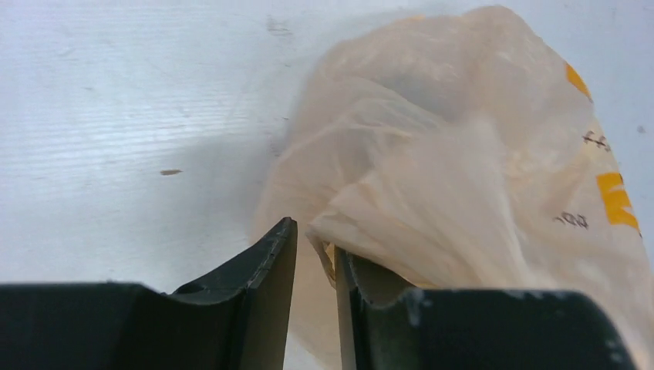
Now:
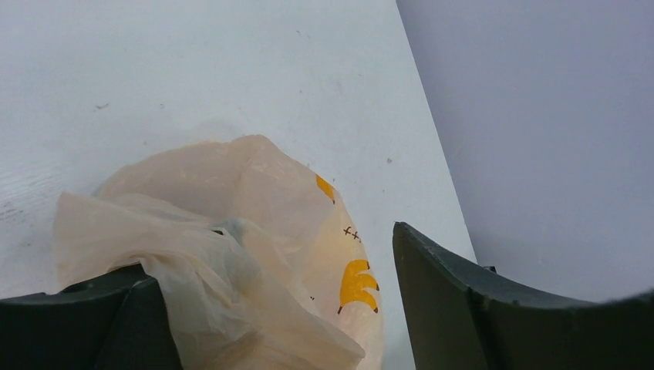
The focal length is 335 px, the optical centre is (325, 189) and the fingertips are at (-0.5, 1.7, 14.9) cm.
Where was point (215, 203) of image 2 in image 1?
[448, 99]
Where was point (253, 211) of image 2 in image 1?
[499, 116]
